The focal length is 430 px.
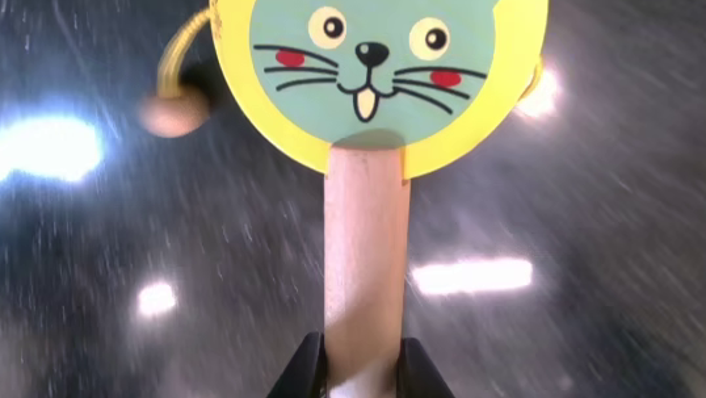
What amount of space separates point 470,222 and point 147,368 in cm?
12.4

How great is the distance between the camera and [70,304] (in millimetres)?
137

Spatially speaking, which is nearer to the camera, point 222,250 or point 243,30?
point 243,30

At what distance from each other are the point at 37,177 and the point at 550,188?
13.1 centimetres

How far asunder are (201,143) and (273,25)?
5.0cm

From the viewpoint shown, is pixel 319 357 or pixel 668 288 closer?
pixel 319 357

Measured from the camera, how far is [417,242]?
0.118 m

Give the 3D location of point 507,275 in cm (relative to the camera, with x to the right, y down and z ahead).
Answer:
(4.5, 2.2, 12.3)

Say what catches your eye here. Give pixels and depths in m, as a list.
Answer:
- green cat-face rattle drum (378, 49): 0.063 m

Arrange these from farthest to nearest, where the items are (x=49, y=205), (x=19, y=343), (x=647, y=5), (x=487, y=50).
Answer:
1. (x=19, y=343)
2. (x=49, y=205)
3. (x=647, y=5)
4. (x=487, y=50)

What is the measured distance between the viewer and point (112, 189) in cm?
11.3

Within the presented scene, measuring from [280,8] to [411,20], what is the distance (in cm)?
1.9

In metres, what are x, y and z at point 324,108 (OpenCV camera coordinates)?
(-0.004, -0.014, 0.066)

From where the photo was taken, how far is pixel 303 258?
0.403ft

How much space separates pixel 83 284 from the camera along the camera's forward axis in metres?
0.132

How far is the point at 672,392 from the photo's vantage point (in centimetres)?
14.9

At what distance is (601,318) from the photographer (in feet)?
0.429

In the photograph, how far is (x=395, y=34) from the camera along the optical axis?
0.062 m
